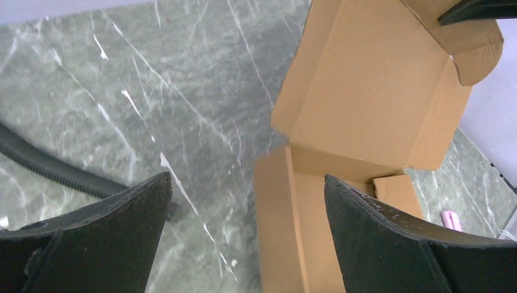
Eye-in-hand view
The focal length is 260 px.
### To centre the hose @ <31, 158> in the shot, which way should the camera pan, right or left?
Left.

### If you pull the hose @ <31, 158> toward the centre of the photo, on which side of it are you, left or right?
Right.

